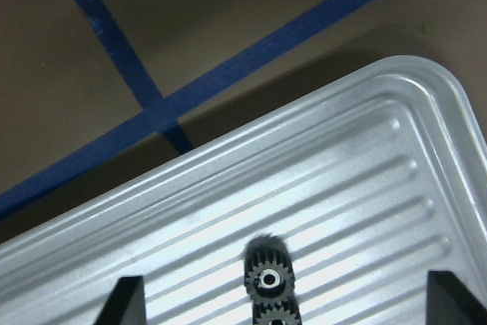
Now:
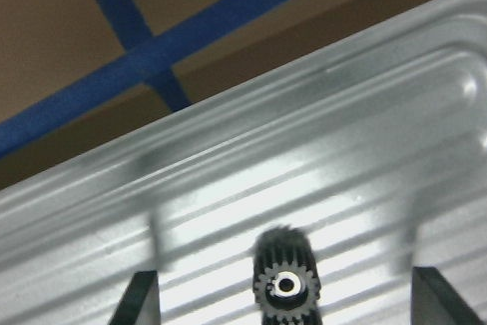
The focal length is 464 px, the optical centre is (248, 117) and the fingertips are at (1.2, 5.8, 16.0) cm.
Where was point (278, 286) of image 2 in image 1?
[263, 280]
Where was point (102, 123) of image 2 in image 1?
[125, 163]
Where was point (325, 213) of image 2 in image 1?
[297, 223]
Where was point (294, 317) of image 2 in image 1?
[276, 303]
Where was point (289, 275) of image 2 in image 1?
[271, 271]
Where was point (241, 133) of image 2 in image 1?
[230, 166]
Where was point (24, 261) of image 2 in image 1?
[68, 272]
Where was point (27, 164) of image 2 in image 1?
[71, 196]
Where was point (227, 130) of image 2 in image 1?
[219, 165]
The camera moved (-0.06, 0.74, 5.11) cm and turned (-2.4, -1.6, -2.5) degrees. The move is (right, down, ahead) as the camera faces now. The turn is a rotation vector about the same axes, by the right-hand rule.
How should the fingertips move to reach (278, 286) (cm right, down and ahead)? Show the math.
In image 1: (263, 280)
Lens distortion: small
With the camera's turn undone = (263, 280) rotated by (2.4, 1.6, 2.5) degrees = (269, 259)
Shift in y = 259 − 286 = -27 px
Pixels from centre = 259 − 117 = 142 px
Depth = (focal length × move down − pixels from centre × move ahead) ÷ shift = (464 × 0.74 − 142 × 5.11) ÷ (-27) = (343.36 − 725.62) ÷ (-27) = -382.26 ÷ (-27) = 14.2 cm
Right of the camera = (x − centre x) × depth ÷ focal length = (278 − 248) × 14.2 ÷ 464 = 0.9 cm
Down from the camera = (y − centre y) × depth ÷ focal length = (286 − 117) × 14.2 ÷ 464 = 5.2 cm
From the fingertips = (right, down, depth) − fingertips = (0.9, 5.2, 14.2) − (1.2, 5.8, 16.0) = (-0.3, -0.6, -1.8) cm
Would the fingertips close on that exact spot? yes
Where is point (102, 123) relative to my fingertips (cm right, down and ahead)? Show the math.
In image 1: (125, 163)
Lens distortion: small
With the camera's turn undone = (125, 163) rotated by (2.4, 1.6, 2.5) degrees = (138, 138)
Shift in x = 138 − 102 = 36 px
Pixels from centre = 138 − 248 = -110 px
Depth = (focal length × move right − pixels from centre × move ahead) ÷ shift = (464 × (-0.06) − (-110) × 5.11) ÷ 36 = (-27.84 − (-562.1)) ÷ 36 = 534.26 ÷ 36 = 14.8 cm
Right of the camera = (x − centre x) × depth ÷ focal length = (102 − 248) × 14.8 ÷ 464 = -4.7 cm
Down from the camera = (y − centre y) × depth ÷ focal length = (123 − 117) × 14.8 ÷ 464 = 0.2 cm
From the fingertips = (right, down, depth) − fingertips = (-4.7, 0.2, 14.8) − (1.2, 5.8, 16.0) = (-5.9, -5.6, -1.2) cm
Would the fingertips close on that exact spot? no
